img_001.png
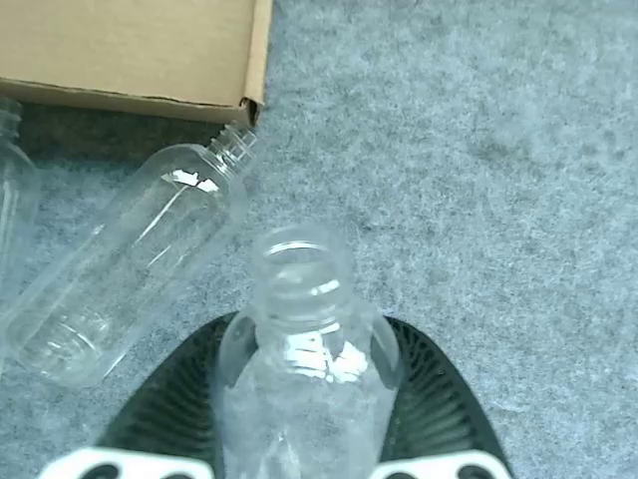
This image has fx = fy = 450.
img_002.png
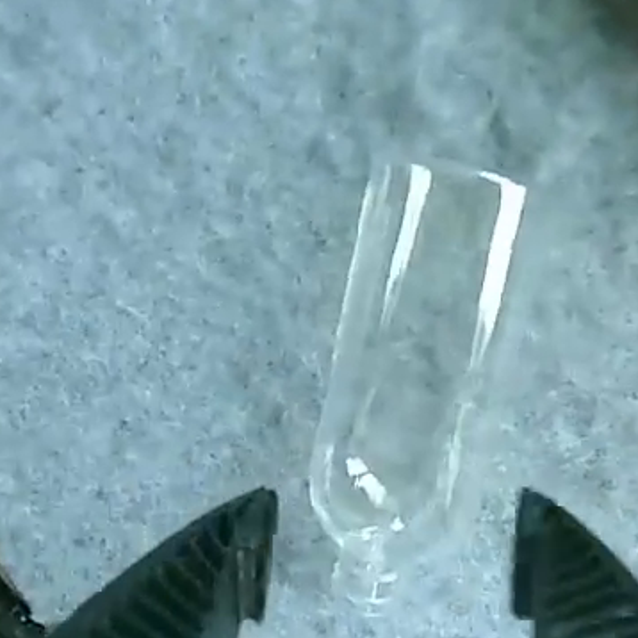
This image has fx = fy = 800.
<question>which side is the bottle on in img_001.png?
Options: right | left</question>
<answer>left</answer>
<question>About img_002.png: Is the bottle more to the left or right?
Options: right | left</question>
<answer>right</answer>
